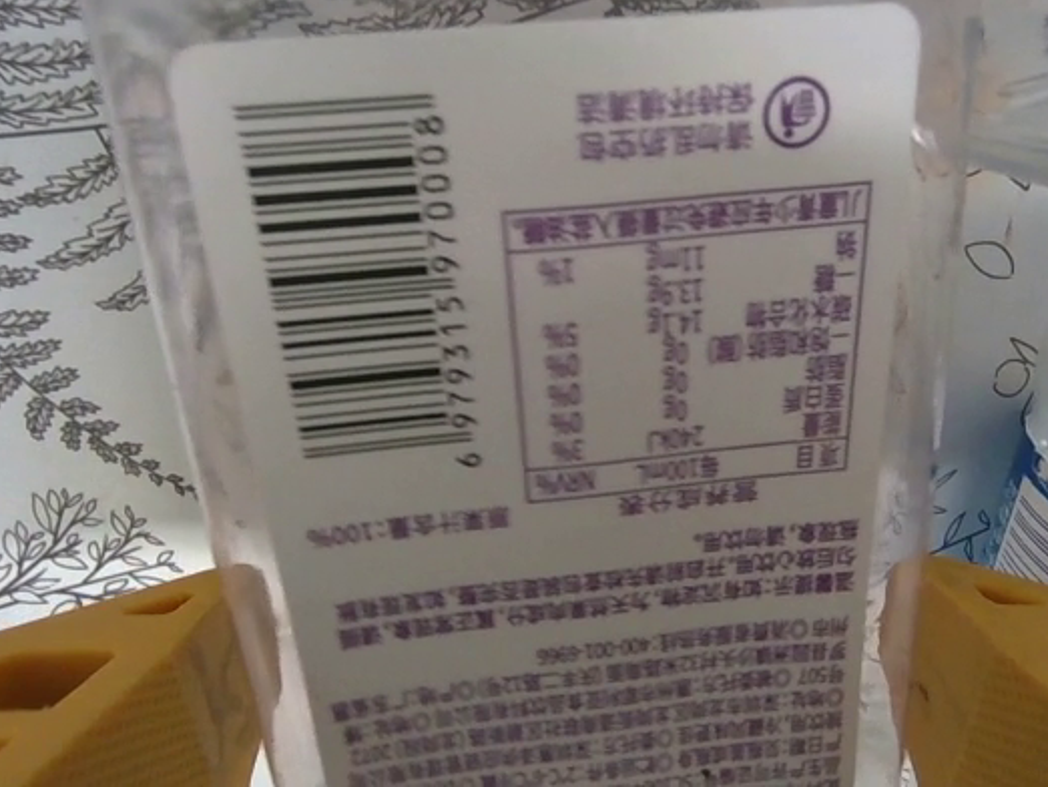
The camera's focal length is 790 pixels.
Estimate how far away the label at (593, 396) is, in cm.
6.1
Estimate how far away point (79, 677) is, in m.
0.072
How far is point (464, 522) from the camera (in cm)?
6.3
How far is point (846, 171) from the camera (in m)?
0.057
